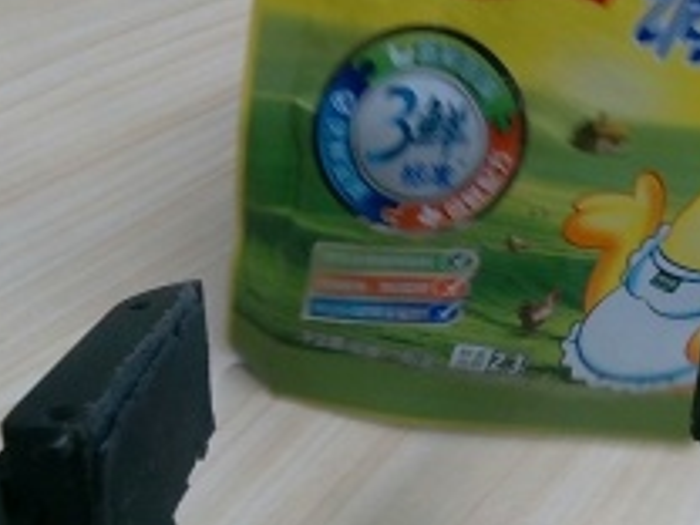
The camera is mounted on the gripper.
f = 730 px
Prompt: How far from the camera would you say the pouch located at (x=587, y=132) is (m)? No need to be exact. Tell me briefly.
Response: 0.15 m.

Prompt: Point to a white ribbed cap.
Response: I can't spot any white ribbed cap.

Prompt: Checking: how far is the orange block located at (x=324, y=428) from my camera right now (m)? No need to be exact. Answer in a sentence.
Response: This image doesn't seem to have an orange block in it.

